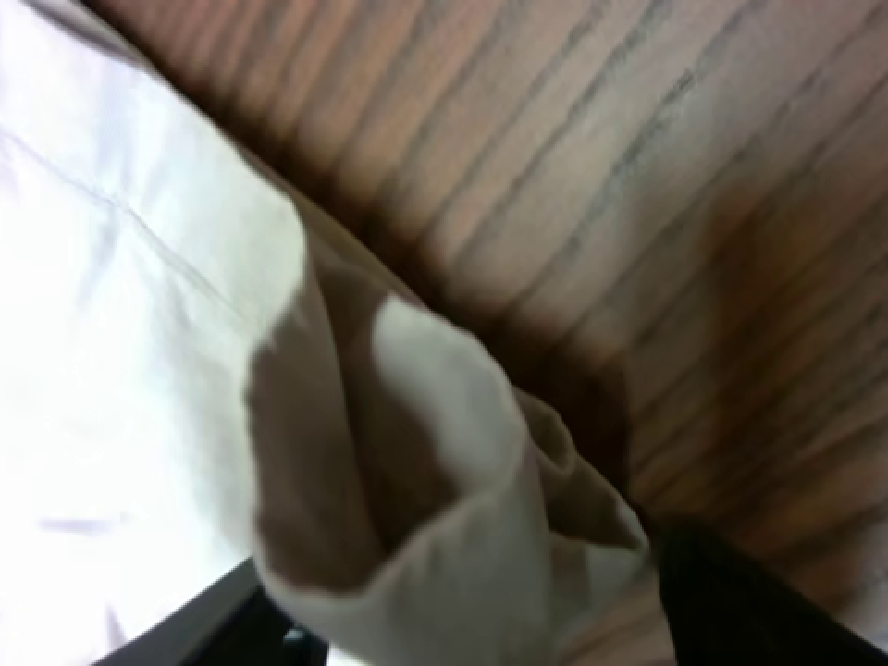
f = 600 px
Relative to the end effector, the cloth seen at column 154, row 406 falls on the left.
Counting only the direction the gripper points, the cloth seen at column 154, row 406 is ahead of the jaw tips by 4.2 cm.
